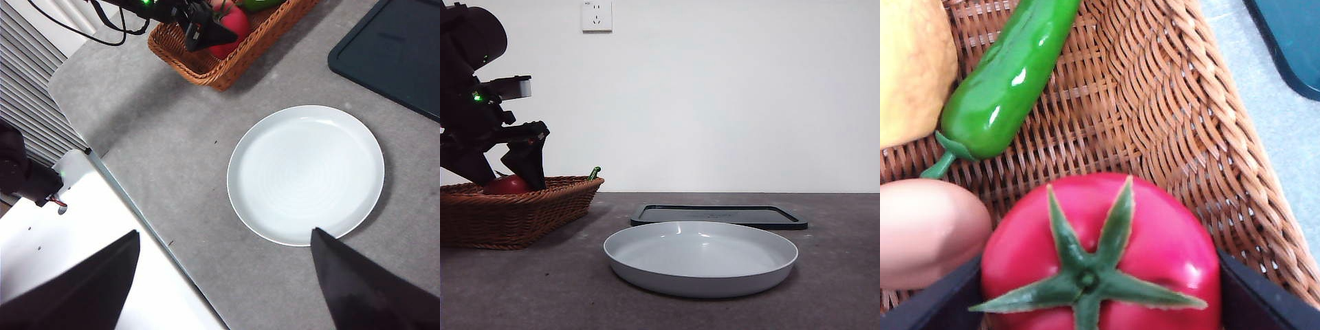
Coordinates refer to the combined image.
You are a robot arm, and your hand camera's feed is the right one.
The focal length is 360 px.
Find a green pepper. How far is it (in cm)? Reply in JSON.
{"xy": [1012, 71], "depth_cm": 16.5}
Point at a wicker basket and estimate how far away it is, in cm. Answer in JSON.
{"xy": [1175, 102], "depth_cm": 15.7}
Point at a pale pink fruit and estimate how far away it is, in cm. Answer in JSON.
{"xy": [909, 234], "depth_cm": 13.5}
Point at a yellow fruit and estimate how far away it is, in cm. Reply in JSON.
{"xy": [890, 63], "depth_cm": 14.1}
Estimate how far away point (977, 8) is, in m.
0.21
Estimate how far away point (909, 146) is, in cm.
18.1
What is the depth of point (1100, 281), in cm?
10.2
